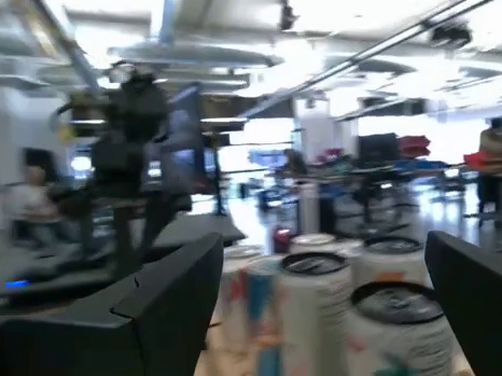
Operator: To get the cans at (x=320, y=284) straight ahead of the gripper, up or down in its camera view?
Robot: Down.
Operator: How far ahead, along the approach direction, is the cans at (x=320, y=284) from the gripper fingers?
Robot: 105 millimetres.
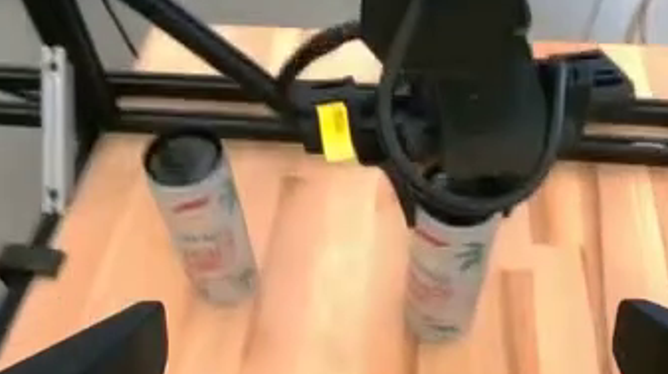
Operator: How far ahead, along the approach direction, is the upright can from the gripper fingers?
Robot: 290 millimetres.
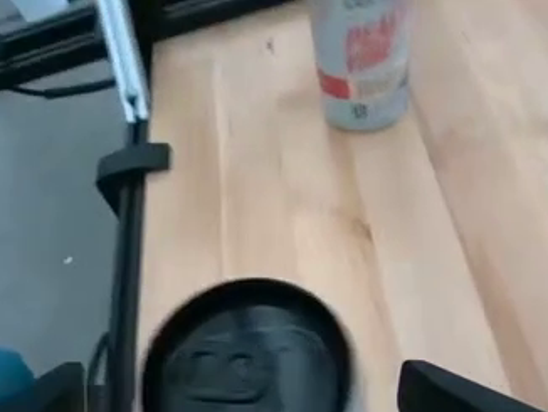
Operator: How far ahead, along the approach direction, is the can at (x=247, y=394) from the gripper fingers?
Robot: 13 millimetres.
